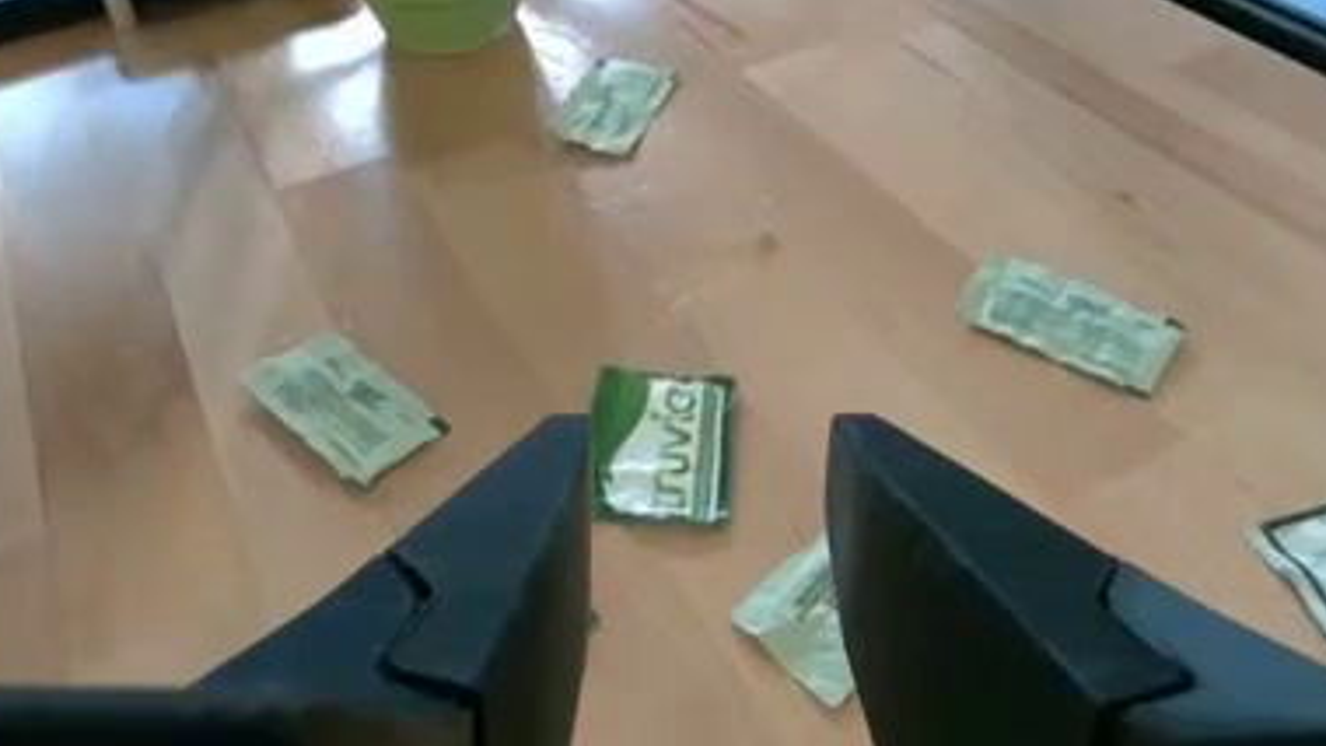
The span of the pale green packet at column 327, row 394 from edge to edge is 3.3 centimeters.
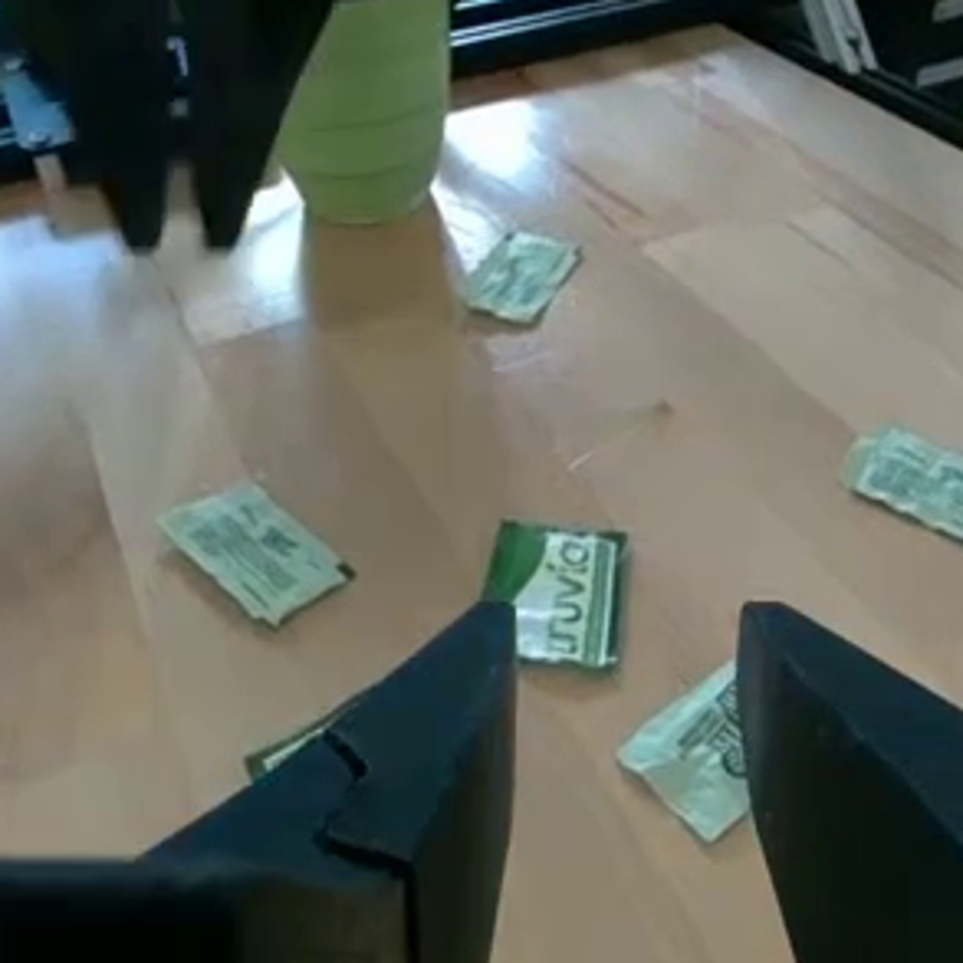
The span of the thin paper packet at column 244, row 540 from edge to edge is 3.1 centimeters.
